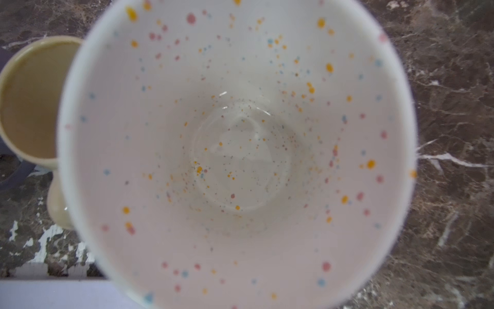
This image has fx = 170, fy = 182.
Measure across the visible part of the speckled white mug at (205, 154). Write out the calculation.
True size ≈ 8.8 cm
Opposite edges: (59, 154), (414, 154)
Size in the image = 414 - 59 = 355 px
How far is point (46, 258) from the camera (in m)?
0.193
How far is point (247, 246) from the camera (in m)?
0.075
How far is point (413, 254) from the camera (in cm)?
18.8
